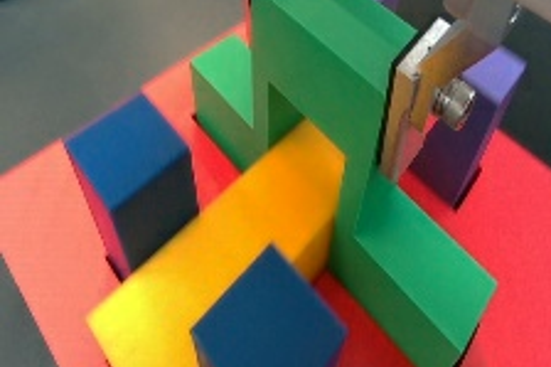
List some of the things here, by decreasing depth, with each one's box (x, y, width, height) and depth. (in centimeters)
purple block: [411, 49, 115, 158], 19.1 cm
blue block: [64, 94, 135, 184], 12.4 cm

